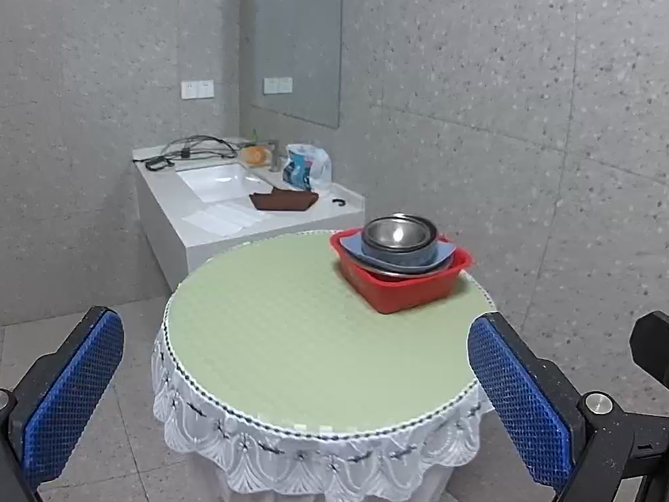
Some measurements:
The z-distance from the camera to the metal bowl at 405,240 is 29.3 inches.
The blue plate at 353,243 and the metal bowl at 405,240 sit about 3.9 inches from each other.
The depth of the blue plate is 30.3 inches.
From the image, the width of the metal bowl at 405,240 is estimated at 5.4 inches.
